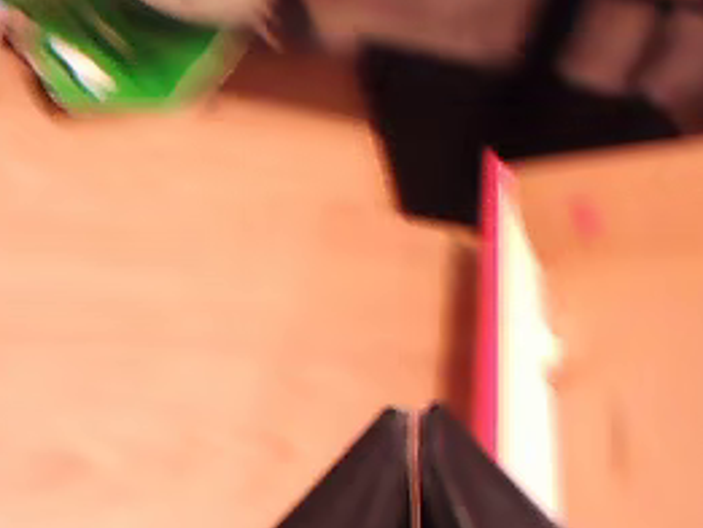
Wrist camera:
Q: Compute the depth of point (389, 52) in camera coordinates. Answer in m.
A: 0.657 meters
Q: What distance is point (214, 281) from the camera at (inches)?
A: 17.5 inches
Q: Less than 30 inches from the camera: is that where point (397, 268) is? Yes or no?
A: Yes
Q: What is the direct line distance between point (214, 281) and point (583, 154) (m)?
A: 0.250 meters
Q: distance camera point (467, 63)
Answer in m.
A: 0.679 meters
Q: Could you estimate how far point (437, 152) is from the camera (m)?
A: 0.574 meters
